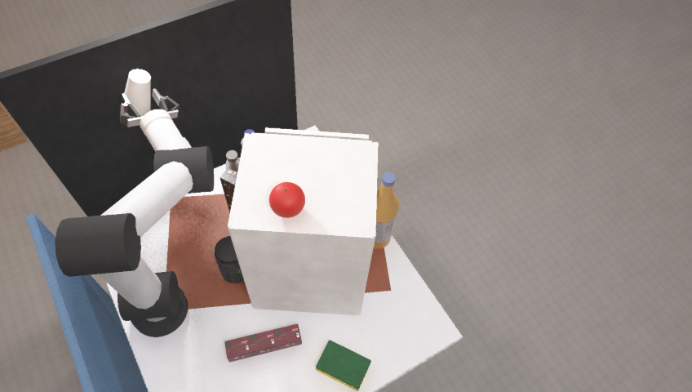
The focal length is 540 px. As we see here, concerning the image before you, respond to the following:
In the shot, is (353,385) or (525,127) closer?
(353,385)

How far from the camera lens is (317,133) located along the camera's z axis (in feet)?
4.348

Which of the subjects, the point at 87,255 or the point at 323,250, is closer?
the point at 87,255

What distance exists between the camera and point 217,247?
4.349 ft

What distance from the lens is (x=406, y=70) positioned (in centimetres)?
280.9

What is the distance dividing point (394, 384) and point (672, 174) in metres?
1.660

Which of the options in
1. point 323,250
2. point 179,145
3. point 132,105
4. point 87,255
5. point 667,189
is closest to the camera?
point 87,255

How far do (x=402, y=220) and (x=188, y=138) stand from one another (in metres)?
1.037

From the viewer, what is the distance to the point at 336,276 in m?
1.176

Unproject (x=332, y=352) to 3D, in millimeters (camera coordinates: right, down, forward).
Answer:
(-33, 378, 1308)

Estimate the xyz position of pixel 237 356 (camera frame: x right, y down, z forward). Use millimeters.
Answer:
(-260, 383, 1289)

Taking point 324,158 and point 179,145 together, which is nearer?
point 324,158

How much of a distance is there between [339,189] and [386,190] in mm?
236

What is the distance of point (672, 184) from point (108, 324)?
2439 mm

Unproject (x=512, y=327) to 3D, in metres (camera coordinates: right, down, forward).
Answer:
(0.652, 0.514, 2.119)

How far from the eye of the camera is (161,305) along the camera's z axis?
123.9cm

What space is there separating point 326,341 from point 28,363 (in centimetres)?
129.3

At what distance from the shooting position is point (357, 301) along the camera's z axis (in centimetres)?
130.2

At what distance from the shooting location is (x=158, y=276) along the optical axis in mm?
1263

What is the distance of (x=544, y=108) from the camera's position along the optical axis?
271.5 centimetres

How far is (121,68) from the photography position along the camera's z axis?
4.415 ft

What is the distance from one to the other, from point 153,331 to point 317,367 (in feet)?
1.337

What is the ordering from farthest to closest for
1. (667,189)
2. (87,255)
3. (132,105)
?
1. (667,189)
2. (132,105)
3. (87,255)
